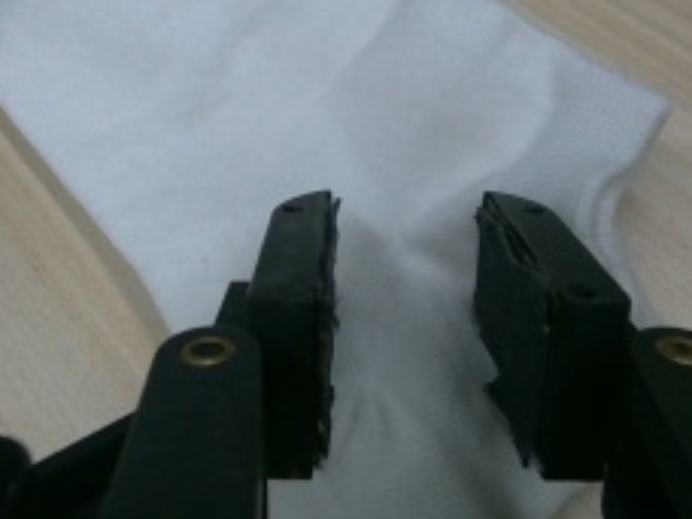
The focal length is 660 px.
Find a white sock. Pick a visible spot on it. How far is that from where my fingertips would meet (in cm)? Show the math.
Where the fingertips would meet: pixel (399, 256), depth ≈ 11.2 cm
White sock: pixel (226, 71), depth ≈ 12.5 cm
Ahead = object depth - fingertip depth = 12.5 - 11.2 = 1.3 cm
Right of the fingertips ≈ -3.2 cm
Down from the fingertips ≈ -3.4 cm
Distance = sqrt(ahead^2 + right^2 + down^2) = sqrt(1.3^2 + (-3.2)^2 + (-3.4)^2) = 4.8 cm
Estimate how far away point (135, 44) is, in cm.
12.9
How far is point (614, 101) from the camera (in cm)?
10.3
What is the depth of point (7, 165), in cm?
13.4
